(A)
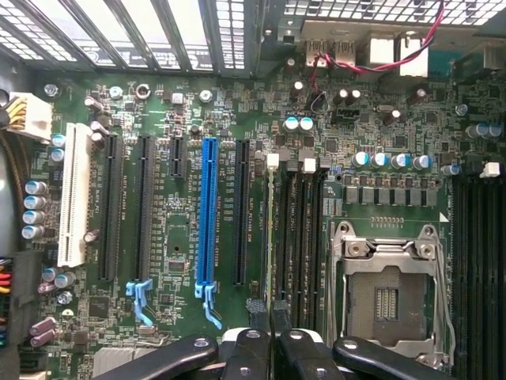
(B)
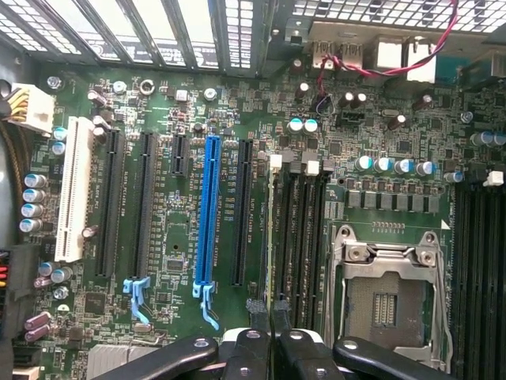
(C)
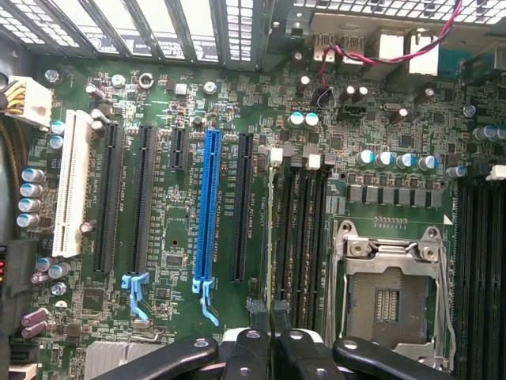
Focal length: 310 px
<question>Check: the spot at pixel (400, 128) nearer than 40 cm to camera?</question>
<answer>Yep</answer>
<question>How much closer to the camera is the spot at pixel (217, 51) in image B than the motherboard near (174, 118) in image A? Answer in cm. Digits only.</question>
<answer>3.0</answer>
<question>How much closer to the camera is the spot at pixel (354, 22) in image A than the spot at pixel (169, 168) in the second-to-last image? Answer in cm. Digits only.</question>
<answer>2.7</answer>
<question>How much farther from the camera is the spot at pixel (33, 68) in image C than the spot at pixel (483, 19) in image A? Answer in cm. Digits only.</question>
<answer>2.8</answer>
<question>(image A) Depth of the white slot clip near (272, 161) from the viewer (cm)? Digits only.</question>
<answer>18.5</answer>
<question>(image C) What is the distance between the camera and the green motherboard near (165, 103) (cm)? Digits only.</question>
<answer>19.8</answer>
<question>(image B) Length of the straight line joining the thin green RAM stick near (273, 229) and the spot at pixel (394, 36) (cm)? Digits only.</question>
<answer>13.3</answer>
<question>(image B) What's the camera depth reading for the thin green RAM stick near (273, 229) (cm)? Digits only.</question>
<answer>19.7</answer>
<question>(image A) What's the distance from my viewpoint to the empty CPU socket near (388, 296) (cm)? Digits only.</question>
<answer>19.8</answer>
